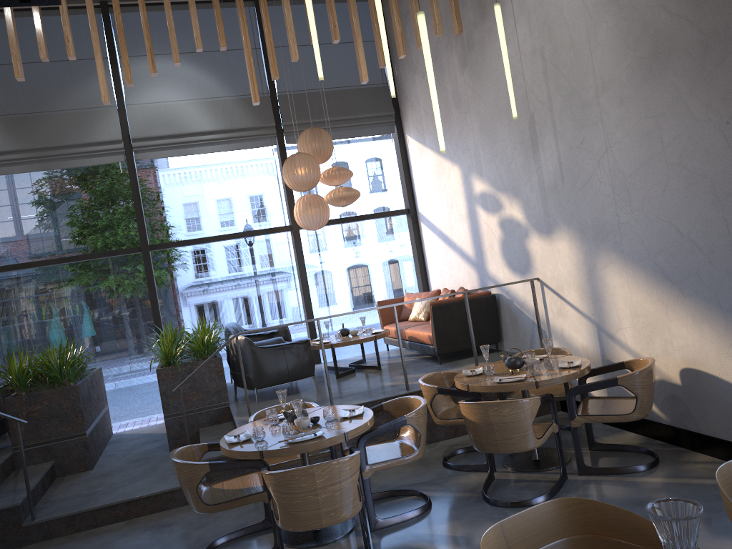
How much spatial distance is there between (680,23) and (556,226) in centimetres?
221

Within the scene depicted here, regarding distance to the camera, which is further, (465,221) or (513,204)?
(465,221)

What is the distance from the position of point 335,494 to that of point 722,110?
3.42 m

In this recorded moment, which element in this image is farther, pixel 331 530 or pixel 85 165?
pixel 85 165

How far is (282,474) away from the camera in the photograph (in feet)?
11.5

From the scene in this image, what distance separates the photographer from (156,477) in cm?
588

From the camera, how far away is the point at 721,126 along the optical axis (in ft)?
13.6

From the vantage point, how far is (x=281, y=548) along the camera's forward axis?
4.01m

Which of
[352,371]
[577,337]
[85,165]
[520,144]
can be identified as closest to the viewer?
[577,337]

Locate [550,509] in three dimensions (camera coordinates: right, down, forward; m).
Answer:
(0.52, 0.66, 1.78)

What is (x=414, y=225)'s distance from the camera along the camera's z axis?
9.58 metres

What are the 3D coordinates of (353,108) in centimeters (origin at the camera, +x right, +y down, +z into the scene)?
(-18, -246, 937)

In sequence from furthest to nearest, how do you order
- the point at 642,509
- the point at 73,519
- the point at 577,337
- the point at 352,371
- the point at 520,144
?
the point at 352,371 > the point at 520,144 > the point at 577,337 > the point at 73,519 > the point at 642,509

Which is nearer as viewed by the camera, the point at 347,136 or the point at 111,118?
the point at 111,118

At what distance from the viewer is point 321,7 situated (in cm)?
935

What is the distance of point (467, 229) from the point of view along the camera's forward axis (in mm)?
7994

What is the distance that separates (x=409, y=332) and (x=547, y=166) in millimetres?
2944

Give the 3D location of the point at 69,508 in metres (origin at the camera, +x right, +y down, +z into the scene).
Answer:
(-2.51, 1.99, 5.38)

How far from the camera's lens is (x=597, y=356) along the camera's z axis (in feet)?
19.1

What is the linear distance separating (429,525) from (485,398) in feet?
7.27

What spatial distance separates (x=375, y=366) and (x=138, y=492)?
3.14m

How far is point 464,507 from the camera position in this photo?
4.47 m

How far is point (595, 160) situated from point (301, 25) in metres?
5.51
